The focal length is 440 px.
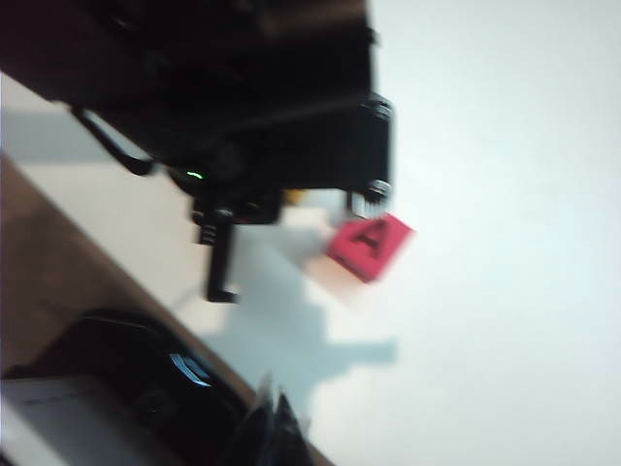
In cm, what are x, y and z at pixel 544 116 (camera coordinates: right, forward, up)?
(22.5, 43.6, 11.4)

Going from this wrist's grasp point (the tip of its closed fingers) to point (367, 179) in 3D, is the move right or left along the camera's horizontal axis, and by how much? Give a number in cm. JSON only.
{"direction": "right", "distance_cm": 3.7}

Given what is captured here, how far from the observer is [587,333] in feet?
1.311

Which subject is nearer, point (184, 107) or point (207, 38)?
point (207, 38)

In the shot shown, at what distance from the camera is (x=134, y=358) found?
3.126 ft

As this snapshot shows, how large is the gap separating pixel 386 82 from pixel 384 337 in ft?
0.800

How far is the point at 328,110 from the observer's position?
0.165 metres

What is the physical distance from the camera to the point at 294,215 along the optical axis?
0.403 metres

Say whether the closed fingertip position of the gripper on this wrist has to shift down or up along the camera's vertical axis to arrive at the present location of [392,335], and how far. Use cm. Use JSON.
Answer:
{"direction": "down", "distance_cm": 5.4}

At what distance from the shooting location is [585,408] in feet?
1.272

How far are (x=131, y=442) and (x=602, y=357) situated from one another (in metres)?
0.760

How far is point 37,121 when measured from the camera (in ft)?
1.329

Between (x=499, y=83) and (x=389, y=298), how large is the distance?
0.241m

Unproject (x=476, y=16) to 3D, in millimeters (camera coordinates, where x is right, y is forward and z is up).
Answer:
(164, 453, 220)

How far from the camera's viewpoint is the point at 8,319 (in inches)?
42.29

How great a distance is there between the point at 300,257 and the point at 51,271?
953 millimetres

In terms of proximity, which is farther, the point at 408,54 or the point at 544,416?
the point at 408,54

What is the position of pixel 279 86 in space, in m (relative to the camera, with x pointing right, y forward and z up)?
(-0.012, 0.150, 0.049)

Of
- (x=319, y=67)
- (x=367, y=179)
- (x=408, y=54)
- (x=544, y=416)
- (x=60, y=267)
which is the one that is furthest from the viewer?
(x=60, y=267)

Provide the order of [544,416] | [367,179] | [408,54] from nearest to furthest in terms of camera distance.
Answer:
[367,179]
[544,416]
[408,54]

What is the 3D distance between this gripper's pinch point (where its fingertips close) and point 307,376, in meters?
0.295

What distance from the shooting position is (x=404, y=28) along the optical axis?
44.5cm

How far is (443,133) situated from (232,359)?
11.27 inches

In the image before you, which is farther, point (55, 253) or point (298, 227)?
point (55, 253)

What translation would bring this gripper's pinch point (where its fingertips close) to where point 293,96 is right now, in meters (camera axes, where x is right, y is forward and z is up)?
(0.001, 0.058, 0.084)

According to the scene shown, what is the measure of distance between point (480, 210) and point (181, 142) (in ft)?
1.034

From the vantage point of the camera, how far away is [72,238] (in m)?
1.114
